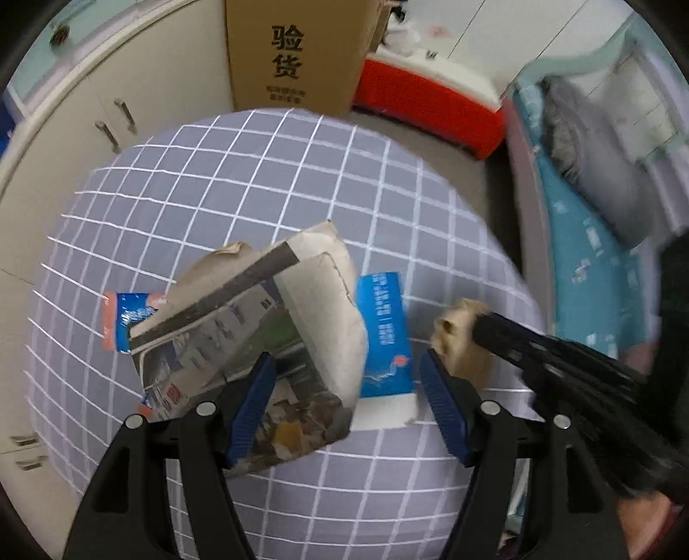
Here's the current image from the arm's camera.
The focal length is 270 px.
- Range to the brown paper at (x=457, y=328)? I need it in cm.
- 14.9 centimetres
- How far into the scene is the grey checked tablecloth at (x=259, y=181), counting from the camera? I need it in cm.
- 21.7 centimetres
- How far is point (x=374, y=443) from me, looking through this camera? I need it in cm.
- 18.3 centimetres
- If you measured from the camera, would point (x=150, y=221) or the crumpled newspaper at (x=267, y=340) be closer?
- the crumpled newspaper at (x=267, y=340)
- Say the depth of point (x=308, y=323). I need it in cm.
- 11.6 centimetres
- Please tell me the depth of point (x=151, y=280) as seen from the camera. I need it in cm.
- 17.9 centimetres
